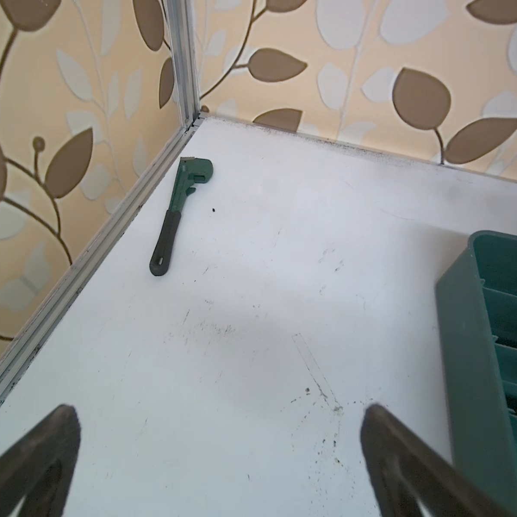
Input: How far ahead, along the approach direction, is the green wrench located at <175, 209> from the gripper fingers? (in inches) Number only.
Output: 14.6
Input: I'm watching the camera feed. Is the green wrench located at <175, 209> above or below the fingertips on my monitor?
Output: above
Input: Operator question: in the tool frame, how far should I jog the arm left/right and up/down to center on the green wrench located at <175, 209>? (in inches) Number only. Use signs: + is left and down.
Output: 2.6, 2.0
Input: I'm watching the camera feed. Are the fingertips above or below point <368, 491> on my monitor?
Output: above
